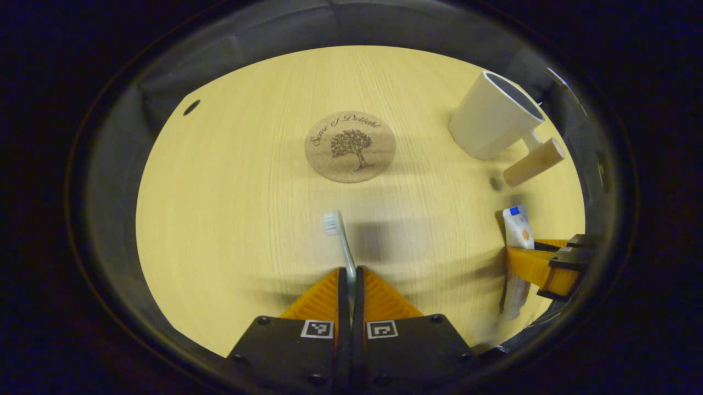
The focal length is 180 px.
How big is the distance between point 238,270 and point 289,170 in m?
0.149

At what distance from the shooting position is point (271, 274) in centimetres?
16.0

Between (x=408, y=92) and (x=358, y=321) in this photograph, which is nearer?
(x=358, y=321)

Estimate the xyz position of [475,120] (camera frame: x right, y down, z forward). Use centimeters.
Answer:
(13.6, -10.2, 13.7)

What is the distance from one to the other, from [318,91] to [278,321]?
0.305 m

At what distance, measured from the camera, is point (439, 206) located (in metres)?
0.175

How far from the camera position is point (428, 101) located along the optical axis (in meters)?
0.214

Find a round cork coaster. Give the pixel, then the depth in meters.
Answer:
(350,146), 0.192 meters

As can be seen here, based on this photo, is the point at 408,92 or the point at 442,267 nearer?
the point at 442,267

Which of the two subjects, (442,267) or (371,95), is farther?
(371,95)

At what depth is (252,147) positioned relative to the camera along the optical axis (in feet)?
0.645

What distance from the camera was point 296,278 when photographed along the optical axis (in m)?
0.159

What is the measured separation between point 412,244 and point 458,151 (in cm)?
14.9

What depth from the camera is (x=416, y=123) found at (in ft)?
0.664

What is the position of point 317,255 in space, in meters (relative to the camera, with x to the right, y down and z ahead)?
(-0.033, 0.060, 0.165)

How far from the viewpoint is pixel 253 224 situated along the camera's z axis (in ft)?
0.569

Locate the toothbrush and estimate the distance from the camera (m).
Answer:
[341, 240], 0.157 m

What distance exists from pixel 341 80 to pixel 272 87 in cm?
12.3

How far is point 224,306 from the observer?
0.148 meters
